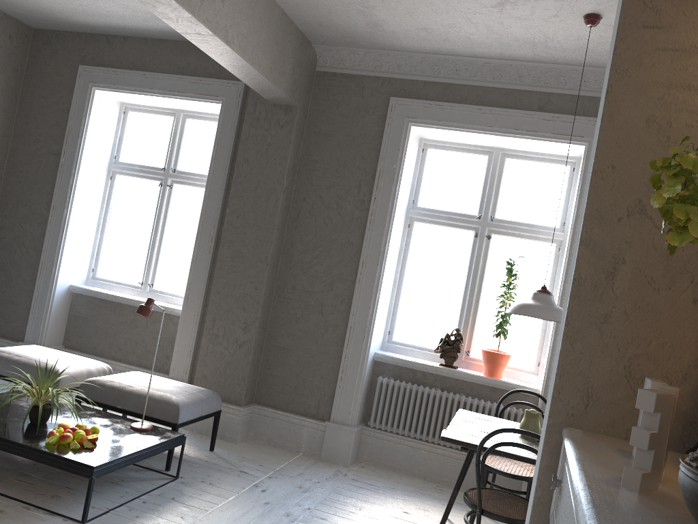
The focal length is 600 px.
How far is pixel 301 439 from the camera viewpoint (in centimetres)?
491

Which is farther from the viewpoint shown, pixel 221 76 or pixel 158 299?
pixel 158 299

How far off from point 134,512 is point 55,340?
304cm

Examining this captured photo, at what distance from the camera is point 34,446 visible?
3227 mm

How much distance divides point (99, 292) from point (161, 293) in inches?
22.1

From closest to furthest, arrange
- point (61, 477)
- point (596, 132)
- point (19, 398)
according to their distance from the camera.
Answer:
point (596, 132), point (61, 477), point (19, 398)

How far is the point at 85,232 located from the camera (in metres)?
5.88

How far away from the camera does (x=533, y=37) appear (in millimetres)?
4086

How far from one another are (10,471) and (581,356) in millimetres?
3615

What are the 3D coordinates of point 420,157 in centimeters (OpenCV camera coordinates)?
(40, -91, 522)

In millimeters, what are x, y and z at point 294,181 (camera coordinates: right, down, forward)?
(-677, -676, 5095)

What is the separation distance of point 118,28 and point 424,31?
295cm

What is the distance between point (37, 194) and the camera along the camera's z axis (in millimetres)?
5781

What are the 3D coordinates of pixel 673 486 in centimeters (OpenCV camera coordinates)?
(45, 34, 90)

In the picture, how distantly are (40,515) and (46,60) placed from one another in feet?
14.8

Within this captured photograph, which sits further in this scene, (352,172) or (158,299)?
(158,299)

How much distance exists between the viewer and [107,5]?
4964 millimetres

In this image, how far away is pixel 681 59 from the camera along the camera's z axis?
1.23 m

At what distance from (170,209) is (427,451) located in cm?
331

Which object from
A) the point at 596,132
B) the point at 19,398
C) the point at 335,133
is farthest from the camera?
the point at 335,133

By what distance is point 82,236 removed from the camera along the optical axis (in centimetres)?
585

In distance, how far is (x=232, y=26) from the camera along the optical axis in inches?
149
